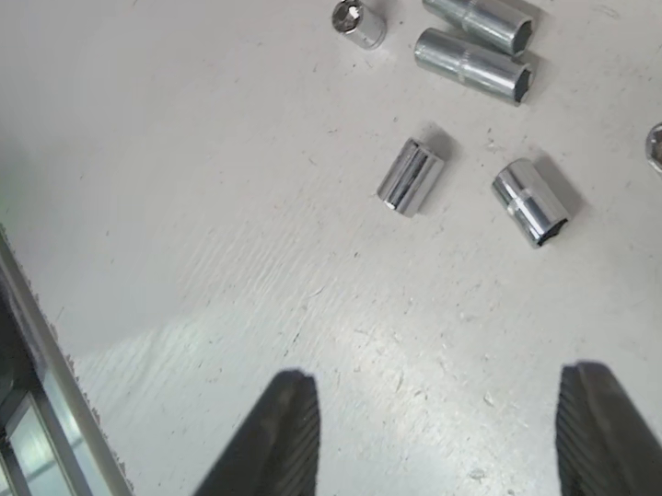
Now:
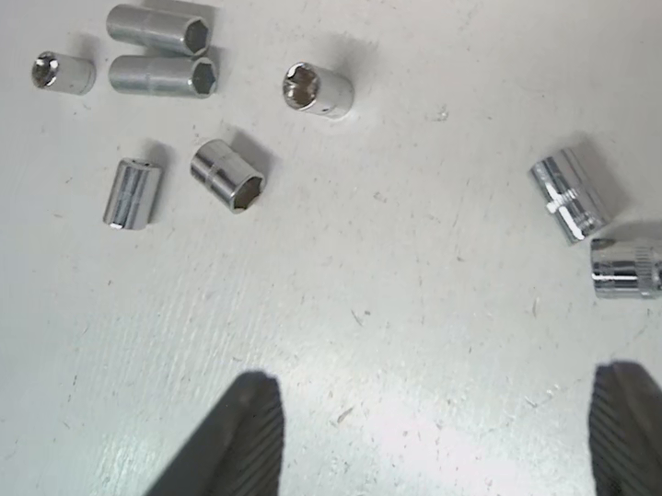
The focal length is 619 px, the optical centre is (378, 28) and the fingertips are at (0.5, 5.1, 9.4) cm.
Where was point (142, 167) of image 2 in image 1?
[428, 153]
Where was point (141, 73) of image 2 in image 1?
[455, 57]
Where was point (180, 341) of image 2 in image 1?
[422, 352]
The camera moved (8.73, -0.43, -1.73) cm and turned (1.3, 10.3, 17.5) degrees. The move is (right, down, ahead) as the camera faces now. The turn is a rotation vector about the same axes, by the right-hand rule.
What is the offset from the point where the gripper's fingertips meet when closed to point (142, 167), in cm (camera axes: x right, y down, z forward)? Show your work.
In image 1: (428, 153)
Lens distortion: small
Corrected for the turn = (428, 153) rotated by (-1.3, -10.3, -17.5) degrees = (356, 163)
Disparity in x = 356 − 142 = 214 px
Pixels from centre = 356 − 378 = -22 px
Depth = (focal length × move right − pixels from centre × move ahead) ÷ disparity = (619 × 8.73 − (-22) × (-1.73)) ÷ 214 = (5403.87 − 38.06) ÷ 214 = 5365.81 ÷ 214 = 25.1 cm
Right of the camera ≈ -9.6 cm
Down from the camera ≈ 5.3 cm
Offset = (right, down, depth) − fingertips = (-9.6, 5.3, 25.1) − (0.5, 5.1, 9.4) = (-10.1, 0.2, 15.7) cm
Between the fingers? no
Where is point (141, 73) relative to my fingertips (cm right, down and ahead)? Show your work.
In image 1: (455, 57)
Lens distortion: small
Corrected for the turn = (455, 57) rotated by (-1.3, -10.3, -17.5) degrees = (352, 63)
Disparity in x = 352 − 141 = 211 px
Pixels from centre = 352 − 378 = -26 px
Depth = (focal length × move right − pixels from centre × move ahead) ÷ disparity = (619 × 8.73 − (-26) × (-1.73)) ÷ 211 = (5403.87 − 44.98) ÷ 211 = 5358.89 ÷ 211 = 25.4 cm
Right of the camera ≈ -9.8 cm
Down from the camera ≈ 1.7 cm
Offset = (right, down, depth) − fingertips = (-9.8, 1.7, 25.4) − (0.5, 5.1, 9.4) = (-10.3, -3.4, 16.0) cm
Between the fingers? no
